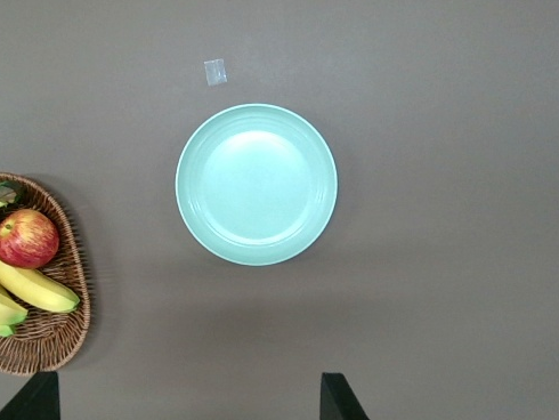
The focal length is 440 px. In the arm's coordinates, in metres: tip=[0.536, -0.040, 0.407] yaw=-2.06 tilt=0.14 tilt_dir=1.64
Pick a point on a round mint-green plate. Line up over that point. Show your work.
Round mint-green plate: pixel (257, 172)
Where the gripper would land: (248, 212)
Error right in the image ~ 0.011 m
Error up in the image ~ 0.049 m
Image right, in the arm's axes = (cos(yaw), sin(yaw)) = (cos(-2.06), sin(-2.06)) = (-0.470, -0.883)
Image up, in the arm's axes = (-sin(yaw), cos(yaw)) = (0.883, -0.470)
Move = error right * image right + error up * image up = 0.011 * (-0.470, -0.883) + 0.049 * (0.883, -0.470) = (0.038, -0.033) m
Target = tip + move = (0.536, -0.040) + (0.038, -0.033) = (0.574, -0.073) m
Distance to move = sqrt(0.038**2 + (-0.033)**2) = 0.050 m
Already lined up (within 0.02 m)? 0.050 >= 0.02, so no
